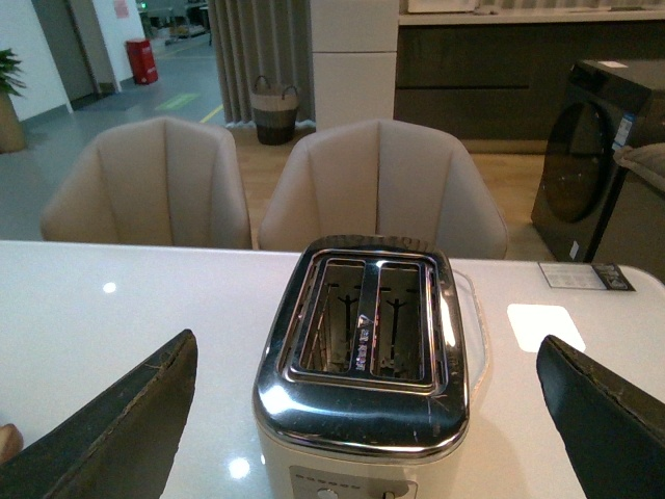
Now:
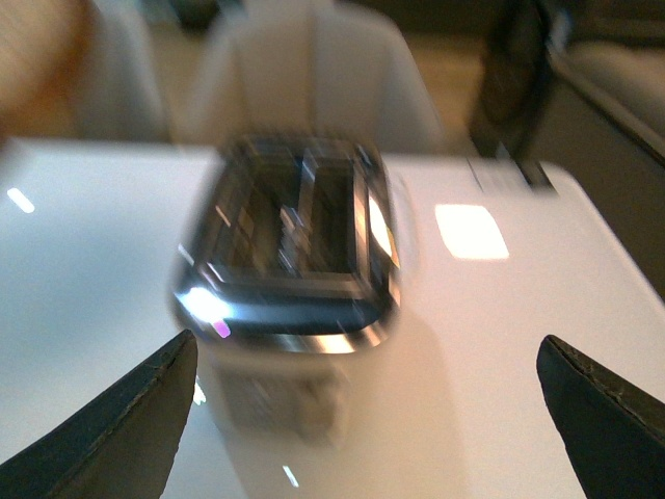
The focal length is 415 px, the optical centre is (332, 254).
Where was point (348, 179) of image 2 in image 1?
[417, 283]
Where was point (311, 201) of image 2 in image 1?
[382, 304]
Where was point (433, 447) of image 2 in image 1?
out of view
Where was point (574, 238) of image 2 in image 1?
out of view
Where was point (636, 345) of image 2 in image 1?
out of view
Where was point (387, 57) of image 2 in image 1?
[449, 164]
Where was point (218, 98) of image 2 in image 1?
[294, 203]
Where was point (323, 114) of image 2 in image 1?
[389, 216]
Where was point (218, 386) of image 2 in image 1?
[288, 486]
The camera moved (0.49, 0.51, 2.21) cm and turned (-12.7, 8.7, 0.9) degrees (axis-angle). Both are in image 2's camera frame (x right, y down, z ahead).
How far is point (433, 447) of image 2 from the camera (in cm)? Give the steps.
In image 1: out of view, so can't triangulate
Depth by eye ≈ 38.7 cm
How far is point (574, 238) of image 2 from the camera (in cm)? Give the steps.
In image 1: out of view, so can't triangulate
Depth by eye ≈ 61.8 cm
